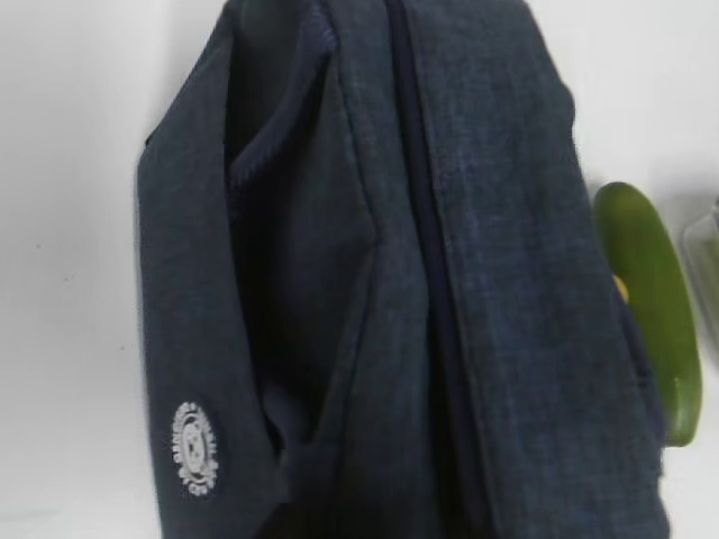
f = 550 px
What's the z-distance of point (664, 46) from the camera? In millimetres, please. about 570 mm
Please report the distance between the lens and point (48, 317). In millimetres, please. about 301 mm
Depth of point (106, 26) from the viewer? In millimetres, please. about 364 mm
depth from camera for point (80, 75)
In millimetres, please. about 347 mm
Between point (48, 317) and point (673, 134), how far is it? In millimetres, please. about 542 mm
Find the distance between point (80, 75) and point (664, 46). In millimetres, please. about 543 mm
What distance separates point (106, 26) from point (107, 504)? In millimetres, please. about 289 mm
